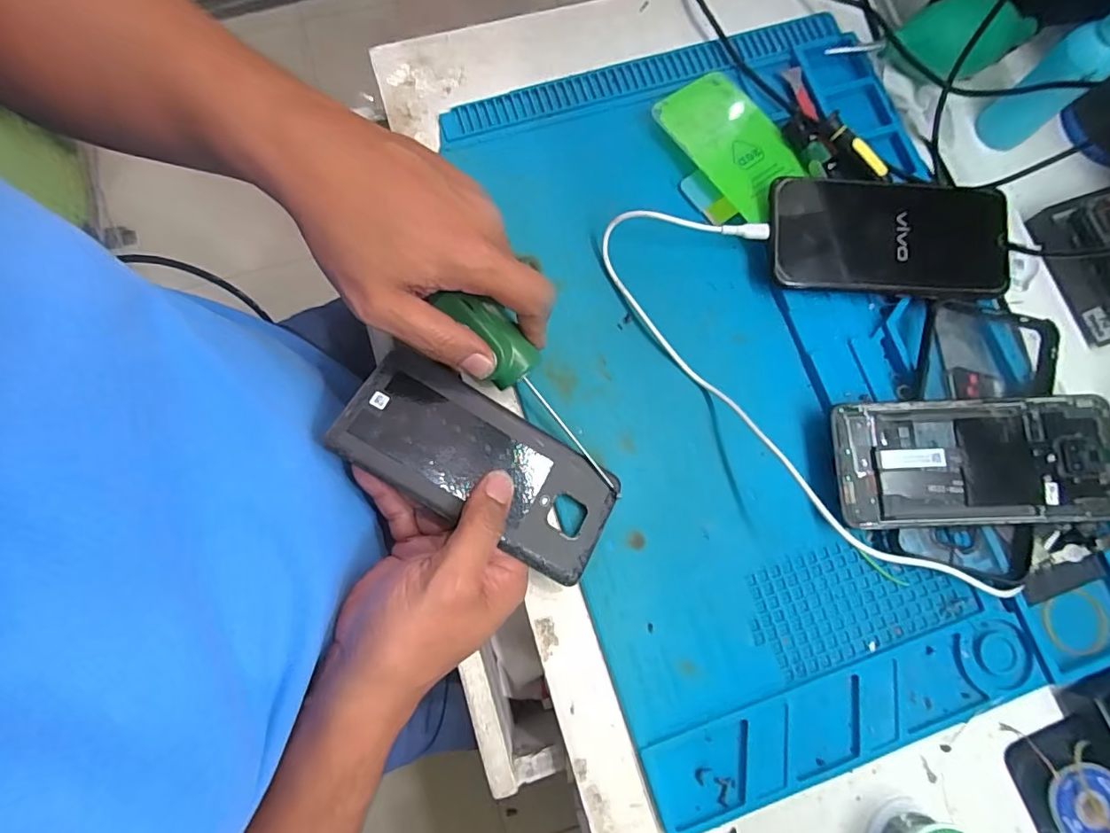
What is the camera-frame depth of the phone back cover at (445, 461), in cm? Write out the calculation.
Edge pixels: (357, 392), (599, 540)
Physical size across the line of sight ≈ 16.5 cm
Size in pixels = √((599 - 357)² + (540 - 392)²) = 284 px
Focal length ≈ 520 px
Distance = focal length · physical size / size in pixels = 520 · 16.5 / 284 = 30.2 cm
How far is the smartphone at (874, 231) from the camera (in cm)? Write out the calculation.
Edge pixels: (770, 234), (1007, 246)
Physical size across the line of sight ≈ 15.5 cm
Size in pixels = √((1007 - 770)² + (246 - 234)²) = 237 px
Distance = focal length · physical size / size in pixels = 520 · 15.5 / 237 = 34.0 cm
